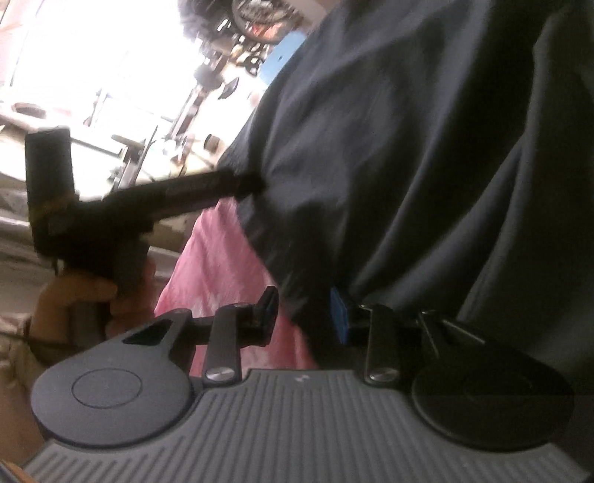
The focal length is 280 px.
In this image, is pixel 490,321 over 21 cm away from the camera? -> no
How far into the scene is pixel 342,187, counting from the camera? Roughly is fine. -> Approximately 16 cm.
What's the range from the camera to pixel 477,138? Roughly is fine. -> Depth: 11 cm.
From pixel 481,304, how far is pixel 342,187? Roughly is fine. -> Somewhere around 10 cm.
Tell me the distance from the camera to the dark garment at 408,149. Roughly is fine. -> 14 cm, roughly.
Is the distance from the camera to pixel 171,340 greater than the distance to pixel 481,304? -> no
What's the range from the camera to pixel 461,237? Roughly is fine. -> About 11 cm.
